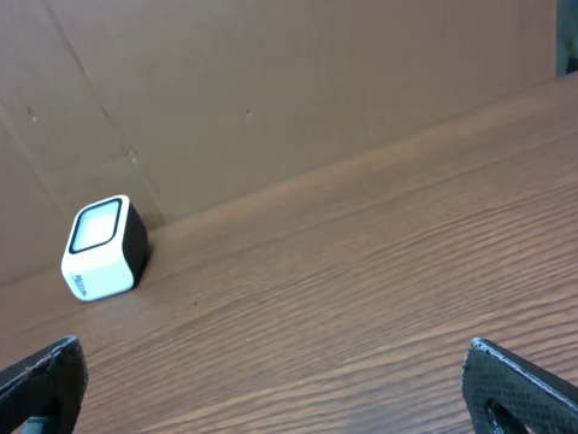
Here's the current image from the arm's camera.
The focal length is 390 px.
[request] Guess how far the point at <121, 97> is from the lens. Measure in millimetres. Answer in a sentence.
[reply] The range from the camera to the point at <121, 97> is 554 mm.
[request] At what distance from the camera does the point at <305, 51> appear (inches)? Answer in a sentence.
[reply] Measured from the camera, the point at <305, 51> is 22.0 in away.
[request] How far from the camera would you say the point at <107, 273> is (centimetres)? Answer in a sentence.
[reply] From the viewpoint of this photo, the point at <107, 273> is 48.6 cm away.
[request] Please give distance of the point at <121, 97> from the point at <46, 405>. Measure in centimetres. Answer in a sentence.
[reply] The actual distance between the point at <121, 97> and the point at <46, 405> is close to 55.6 cm.
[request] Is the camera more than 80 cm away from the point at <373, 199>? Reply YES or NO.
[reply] NO
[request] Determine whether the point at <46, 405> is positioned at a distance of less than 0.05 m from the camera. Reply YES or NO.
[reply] NO
